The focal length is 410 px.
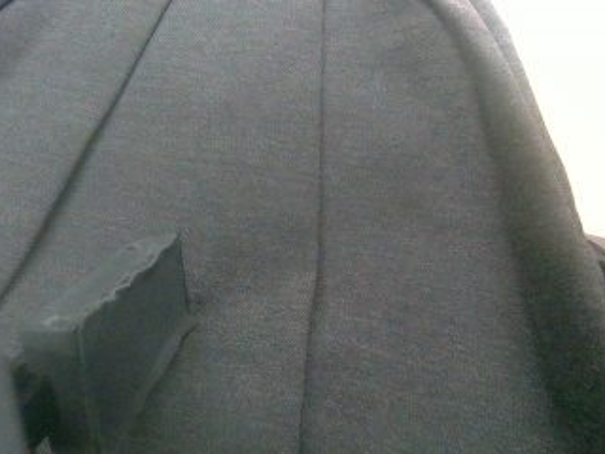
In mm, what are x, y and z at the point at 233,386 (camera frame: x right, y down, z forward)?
(-13, 31, 81)

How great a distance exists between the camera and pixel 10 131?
5.11 inches

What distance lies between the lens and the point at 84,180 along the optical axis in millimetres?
114

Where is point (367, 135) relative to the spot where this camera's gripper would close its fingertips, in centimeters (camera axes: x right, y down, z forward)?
(0.2, -3.3, 0.8)

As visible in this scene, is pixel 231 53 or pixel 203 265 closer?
pixel 203 265

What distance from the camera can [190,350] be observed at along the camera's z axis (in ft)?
0.282

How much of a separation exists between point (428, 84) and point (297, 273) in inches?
3.18

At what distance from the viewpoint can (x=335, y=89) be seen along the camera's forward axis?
5.37 inches

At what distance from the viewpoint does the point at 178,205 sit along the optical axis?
0.105m

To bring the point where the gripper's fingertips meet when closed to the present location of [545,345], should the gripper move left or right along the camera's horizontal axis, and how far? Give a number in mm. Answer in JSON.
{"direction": "right", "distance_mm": 32}

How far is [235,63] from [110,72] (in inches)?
1.69

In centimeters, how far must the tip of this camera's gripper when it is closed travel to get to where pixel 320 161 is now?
2.7

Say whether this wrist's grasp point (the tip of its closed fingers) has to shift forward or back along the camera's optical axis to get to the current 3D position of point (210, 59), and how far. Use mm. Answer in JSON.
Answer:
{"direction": "forward", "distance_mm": 40}

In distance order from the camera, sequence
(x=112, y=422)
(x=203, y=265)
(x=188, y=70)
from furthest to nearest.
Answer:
(x=188, y=70) > (x=203, y=265) > (x=112, y=422)

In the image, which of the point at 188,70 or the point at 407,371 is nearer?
the point at 407,371

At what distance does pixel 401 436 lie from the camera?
74 mm

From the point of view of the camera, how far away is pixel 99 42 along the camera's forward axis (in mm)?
162

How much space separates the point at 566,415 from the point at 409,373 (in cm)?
3.0

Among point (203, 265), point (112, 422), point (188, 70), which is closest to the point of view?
point (112, 422)

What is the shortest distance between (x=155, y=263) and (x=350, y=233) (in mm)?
44

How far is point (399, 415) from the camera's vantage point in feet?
0.249

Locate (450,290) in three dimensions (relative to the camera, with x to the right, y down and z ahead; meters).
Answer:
(0.033, 0.014, 0.089)

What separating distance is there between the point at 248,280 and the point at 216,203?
0.075 ft

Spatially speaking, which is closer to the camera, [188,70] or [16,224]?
[16,224]

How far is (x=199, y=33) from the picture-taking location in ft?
0.542

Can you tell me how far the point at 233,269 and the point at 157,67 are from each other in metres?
0.094

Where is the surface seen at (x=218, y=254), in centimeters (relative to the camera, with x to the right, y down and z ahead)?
(-1.9, 0.6, 9.7)
